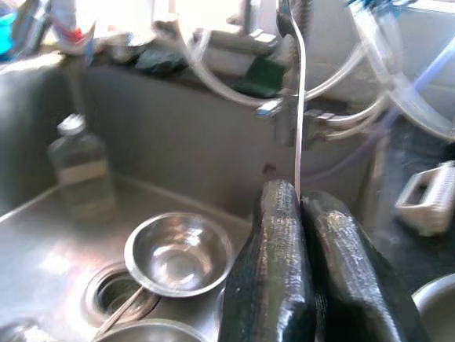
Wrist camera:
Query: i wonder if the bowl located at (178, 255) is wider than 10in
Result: nope
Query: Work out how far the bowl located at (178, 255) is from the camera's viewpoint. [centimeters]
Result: 47.6
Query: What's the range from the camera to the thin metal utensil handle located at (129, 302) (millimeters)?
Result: 418
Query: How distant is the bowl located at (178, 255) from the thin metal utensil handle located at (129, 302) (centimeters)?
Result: 9.3
